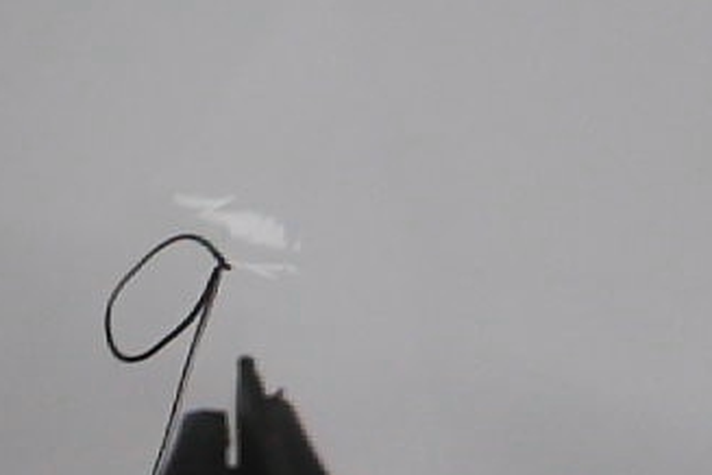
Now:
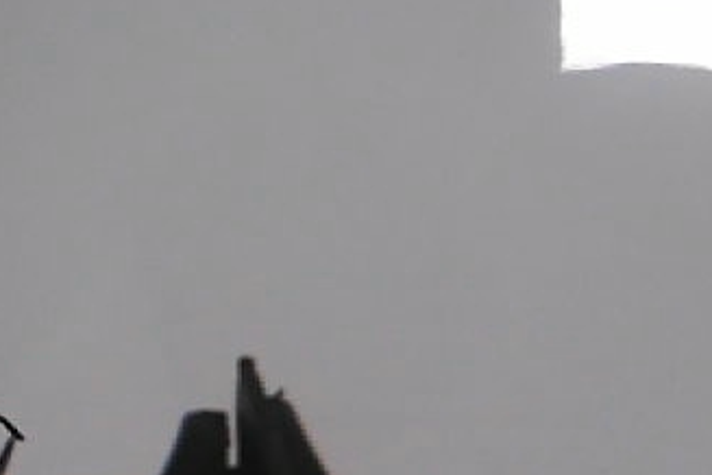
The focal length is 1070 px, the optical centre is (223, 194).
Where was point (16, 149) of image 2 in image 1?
out of view
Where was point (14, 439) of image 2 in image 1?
[220, 267]
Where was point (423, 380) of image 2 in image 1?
[702, 247]
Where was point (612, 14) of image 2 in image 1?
out of view
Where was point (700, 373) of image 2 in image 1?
out of view
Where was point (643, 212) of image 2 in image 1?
out of view
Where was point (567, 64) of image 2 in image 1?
out of view
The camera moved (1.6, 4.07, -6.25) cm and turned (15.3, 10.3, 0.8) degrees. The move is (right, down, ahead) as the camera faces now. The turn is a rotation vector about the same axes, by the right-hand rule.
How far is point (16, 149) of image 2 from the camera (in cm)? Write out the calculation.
Match in image 1: out of view, so can't triangulate
Estimated depth ≈ 56.4 cm
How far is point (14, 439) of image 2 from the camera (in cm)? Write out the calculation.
Match in image 1: (220, 267)
Lens distortion: small
With the camera's turn undone = (220, 267) rotated by (-15.3, -10.3, -0.8) degrees = (22, 573)
Parallax in y = 573 - 439 = 134 px
Pixels from centre = 573 - 194 = 379 px
Depth = (focal length · move down - pixels from centre · move ahead) / parallax = (1070 · 4.07 - 379 · (-6.25)) / 134 = (4354.9 - (-2368.75)) / 134 = 6723.65 / 134 = 50.2 cm
